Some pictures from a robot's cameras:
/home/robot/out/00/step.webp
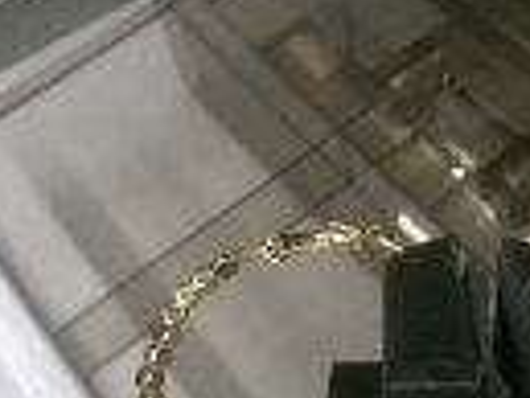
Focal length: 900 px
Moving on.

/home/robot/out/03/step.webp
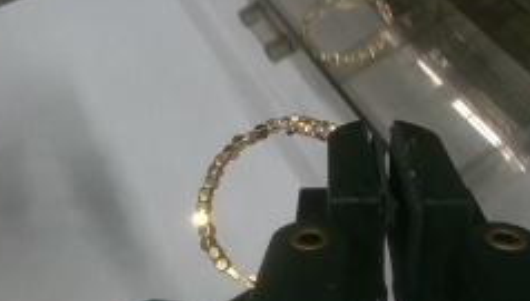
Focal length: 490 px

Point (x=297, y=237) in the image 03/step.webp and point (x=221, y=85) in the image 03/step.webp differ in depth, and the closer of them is point (x=297, y=237) in the image 03/step.webp.
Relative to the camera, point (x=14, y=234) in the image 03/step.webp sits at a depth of 25.0 centimetres.
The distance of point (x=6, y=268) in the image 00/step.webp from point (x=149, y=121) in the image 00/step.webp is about 5.8 centimetres.
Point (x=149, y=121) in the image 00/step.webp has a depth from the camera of 26.2 centimetres.
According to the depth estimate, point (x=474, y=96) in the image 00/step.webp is 12.6 centimetres from the camera.
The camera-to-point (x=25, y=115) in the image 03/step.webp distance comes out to 28.7 centimetres.
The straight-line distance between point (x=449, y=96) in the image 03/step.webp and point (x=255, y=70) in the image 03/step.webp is 10.6 centimetres.
